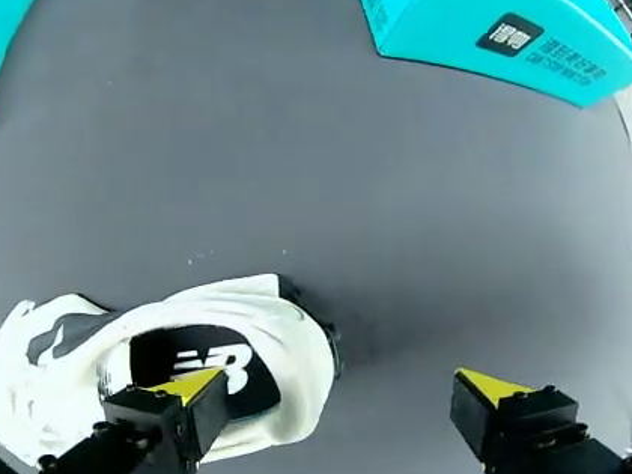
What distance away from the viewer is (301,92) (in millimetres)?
234

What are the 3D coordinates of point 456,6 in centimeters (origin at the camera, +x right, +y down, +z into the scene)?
(10.4, -18.4, 18.1)

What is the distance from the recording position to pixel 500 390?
7.8cm

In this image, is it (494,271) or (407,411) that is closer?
(407,411)

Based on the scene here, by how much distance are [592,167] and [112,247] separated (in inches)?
21.63

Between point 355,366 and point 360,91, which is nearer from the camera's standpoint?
point 355,366

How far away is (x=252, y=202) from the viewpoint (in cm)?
21.7

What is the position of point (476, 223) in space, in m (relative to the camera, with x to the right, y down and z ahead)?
(0.138, -0.013, 0.250)

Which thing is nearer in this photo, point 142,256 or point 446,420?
point 142,256

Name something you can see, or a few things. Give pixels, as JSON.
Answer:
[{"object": "shoe", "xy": [282, 322]}, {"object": "dark insole", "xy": [232, 367]}]

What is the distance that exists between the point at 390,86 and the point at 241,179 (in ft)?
0.499

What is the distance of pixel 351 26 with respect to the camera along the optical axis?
25.4 cm

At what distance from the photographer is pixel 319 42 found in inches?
9.61

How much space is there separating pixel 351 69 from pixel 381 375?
0.824 ft

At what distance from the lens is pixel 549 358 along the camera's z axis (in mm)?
252

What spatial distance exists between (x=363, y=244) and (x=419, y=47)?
0.617ft

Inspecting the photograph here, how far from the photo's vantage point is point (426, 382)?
22.3cm

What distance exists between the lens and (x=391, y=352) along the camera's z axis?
221mm
